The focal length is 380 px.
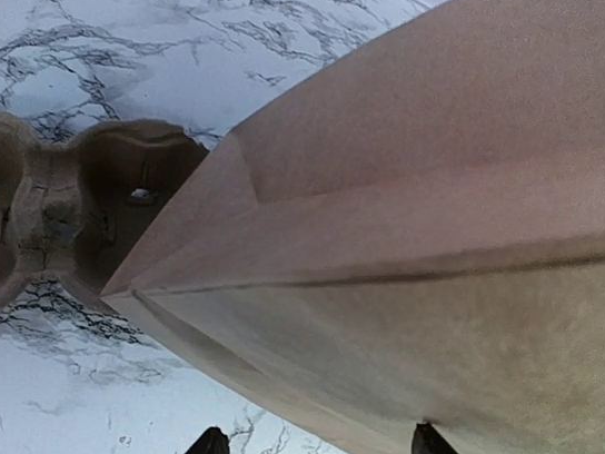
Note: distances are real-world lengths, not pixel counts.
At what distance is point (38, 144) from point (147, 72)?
111 mm

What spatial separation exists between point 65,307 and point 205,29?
0.775 feet

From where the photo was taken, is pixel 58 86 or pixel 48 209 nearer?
pixel 48 209

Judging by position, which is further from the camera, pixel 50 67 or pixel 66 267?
pixel 50 67

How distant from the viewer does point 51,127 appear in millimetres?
203

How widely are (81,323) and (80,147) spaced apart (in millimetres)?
99

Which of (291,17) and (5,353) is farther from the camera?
(291,17)

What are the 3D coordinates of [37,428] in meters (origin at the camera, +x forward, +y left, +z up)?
(0.156, 0.154, -0.112)

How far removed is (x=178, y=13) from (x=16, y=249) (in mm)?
227

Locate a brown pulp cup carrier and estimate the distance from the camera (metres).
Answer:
(55, 225), 0.158 metres

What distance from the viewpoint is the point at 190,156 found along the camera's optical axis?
8.12 inches

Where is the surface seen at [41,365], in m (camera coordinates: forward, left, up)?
(0.169, 0.150, -0.076)

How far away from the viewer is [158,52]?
0.253 metres

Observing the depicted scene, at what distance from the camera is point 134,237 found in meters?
0.213

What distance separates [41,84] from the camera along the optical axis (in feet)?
0.668

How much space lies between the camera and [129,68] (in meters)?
0.238

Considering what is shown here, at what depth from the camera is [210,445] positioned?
0.078 meters

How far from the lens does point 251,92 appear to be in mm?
285
